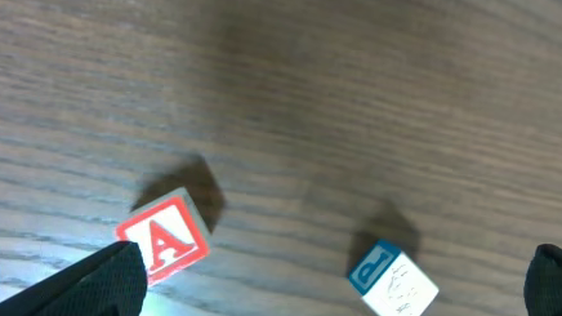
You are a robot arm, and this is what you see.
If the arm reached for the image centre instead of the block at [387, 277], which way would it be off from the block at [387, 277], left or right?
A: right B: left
B
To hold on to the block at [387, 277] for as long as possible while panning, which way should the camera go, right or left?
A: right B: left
A
